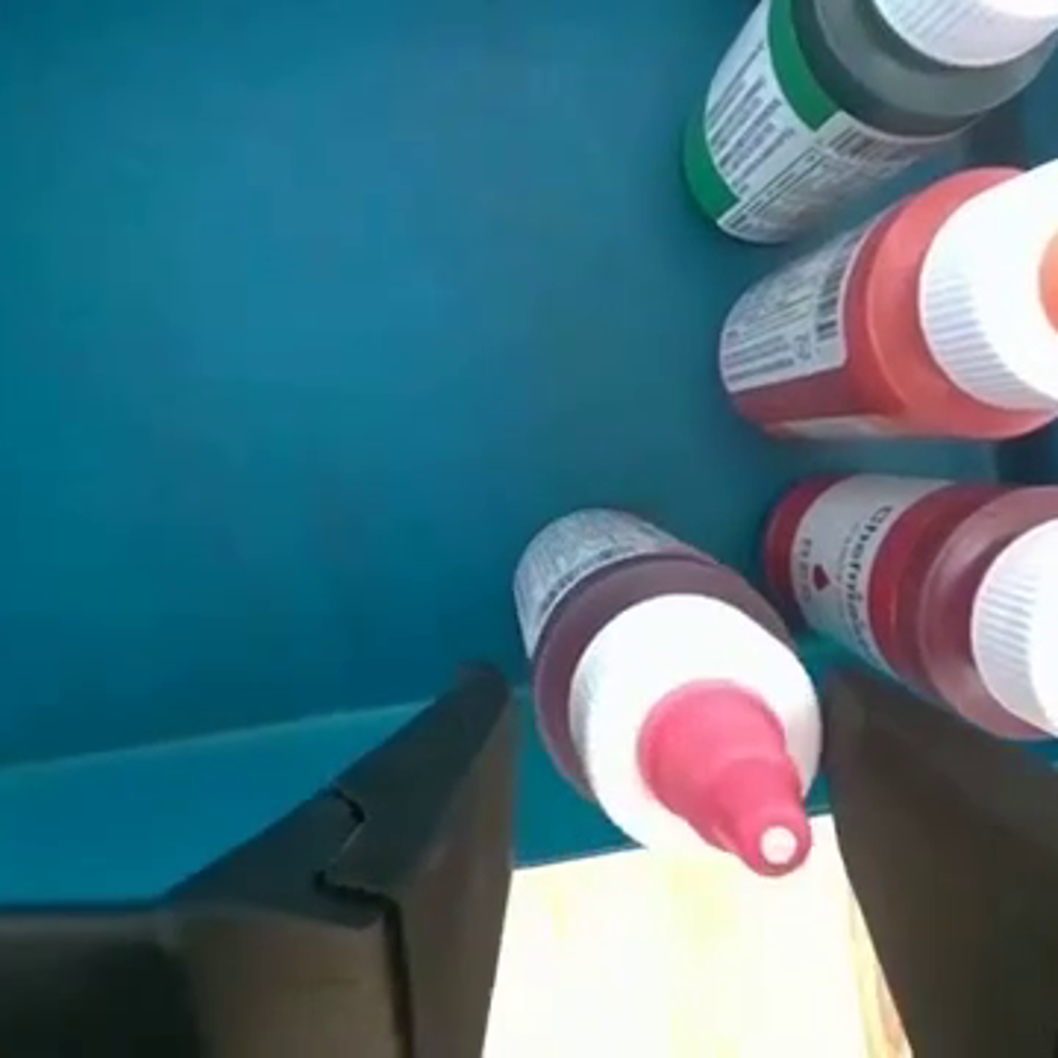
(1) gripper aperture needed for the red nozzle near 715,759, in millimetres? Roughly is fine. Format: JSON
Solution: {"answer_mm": 12}
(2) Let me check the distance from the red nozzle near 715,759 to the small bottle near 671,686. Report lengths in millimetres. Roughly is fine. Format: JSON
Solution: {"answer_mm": 11}
